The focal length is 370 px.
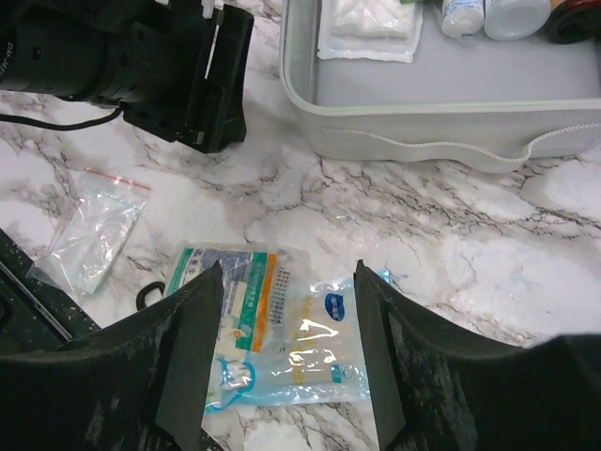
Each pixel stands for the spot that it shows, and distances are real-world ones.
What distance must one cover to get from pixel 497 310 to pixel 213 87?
0.264 meters

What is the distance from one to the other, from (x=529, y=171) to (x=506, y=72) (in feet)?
0.283

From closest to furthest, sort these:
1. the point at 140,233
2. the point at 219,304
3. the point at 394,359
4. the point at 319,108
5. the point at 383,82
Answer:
the point at 394,359 → the point at 219,304 → the point at 319,108 → the point at 383,82 → the point at 140,233

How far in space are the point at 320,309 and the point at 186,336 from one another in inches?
7.92

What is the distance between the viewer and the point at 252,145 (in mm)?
350

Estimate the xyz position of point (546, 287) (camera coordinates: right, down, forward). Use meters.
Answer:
(0.182, 0.045, 0.274)

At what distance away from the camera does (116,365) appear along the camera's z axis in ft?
0.213

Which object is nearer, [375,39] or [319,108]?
[319,108]

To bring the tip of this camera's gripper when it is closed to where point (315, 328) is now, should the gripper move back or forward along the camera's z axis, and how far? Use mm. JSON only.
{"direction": "forward", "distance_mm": 139}

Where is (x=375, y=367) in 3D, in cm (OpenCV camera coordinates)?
(2.1, 4.1, 10.8)

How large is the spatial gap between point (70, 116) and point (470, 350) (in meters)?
0.467

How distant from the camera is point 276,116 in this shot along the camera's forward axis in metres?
0.351

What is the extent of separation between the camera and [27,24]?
15.4 centimetres

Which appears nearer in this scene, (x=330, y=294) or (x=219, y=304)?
(x=219, y=304)

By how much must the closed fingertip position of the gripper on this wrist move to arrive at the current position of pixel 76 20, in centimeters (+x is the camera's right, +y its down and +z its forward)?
(-10.0, -11.7, 2.1)

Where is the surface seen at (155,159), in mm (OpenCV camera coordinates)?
(-148, -69, 369)

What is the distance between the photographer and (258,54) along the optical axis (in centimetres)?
37.1

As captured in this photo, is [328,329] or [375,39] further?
[375,39]

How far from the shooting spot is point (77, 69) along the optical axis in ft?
0.591

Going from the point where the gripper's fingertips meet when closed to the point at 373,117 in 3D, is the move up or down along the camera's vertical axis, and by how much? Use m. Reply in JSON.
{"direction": "up", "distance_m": 0.092}

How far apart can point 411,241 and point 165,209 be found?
22.9 centimetres

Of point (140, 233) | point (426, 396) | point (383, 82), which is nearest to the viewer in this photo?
point (426, 396)

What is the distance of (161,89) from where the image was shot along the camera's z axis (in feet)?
0.782

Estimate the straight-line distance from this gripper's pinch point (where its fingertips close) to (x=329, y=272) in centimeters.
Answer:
16.4

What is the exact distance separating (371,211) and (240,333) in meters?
0.146

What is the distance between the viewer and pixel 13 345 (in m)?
0.356

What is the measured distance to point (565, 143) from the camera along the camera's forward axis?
257 millimetres
